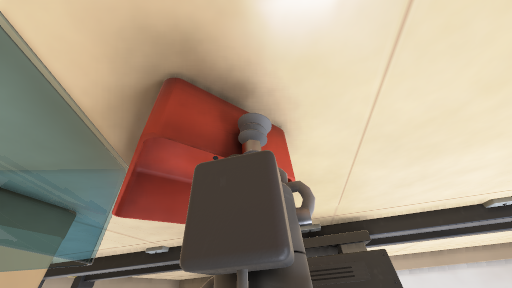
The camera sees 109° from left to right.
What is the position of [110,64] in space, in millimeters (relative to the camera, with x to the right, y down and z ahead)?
(-101, -55, 127)

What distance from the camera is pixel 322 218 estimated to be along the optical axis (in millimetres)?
459

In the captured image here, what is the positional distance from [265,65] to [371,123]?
5.34 inches

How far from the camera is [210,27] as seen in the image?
4.49 inches

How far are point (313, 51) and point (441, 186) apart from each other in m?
0.414

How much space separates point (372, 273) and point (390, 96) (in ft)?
1.378

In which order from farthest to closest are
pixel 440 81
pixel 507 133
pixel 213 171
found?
pixel 507 133 → pixel 440 81 → pixel 213 171

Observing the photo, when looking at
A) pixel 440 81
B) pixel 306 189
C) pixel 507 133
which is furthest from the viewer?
pixel 507 133

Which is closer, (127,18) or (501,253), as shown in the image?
(127,18)

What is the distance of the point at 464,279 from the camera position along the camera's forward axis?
1.208m

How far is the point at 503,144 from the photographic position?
0.250m

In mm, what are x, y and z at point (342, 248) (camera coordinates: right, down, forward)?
(219, 265, 463)

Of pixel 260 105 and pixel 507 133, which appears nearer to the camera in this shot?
pixel 260 105

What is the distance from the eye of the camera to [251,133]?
0.390 ft

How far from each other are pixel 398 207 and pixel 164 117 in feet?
1.770

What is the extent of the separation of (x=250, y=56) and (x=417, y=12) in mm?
110

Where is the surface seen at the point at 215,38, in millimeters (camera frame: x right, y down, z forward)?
(-26, -69, 119)

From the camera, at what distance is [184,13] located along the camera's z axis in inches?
4.23

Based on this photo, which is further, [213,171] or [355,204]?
[355,204]

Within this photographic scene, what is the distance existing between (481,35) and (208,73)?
0.653 feet

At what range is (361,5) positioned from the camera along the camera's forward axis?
4.38 inches

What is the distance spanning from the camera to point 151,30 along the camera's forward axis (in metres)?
0.113

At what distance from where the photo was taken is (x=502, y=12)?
0.395 ft
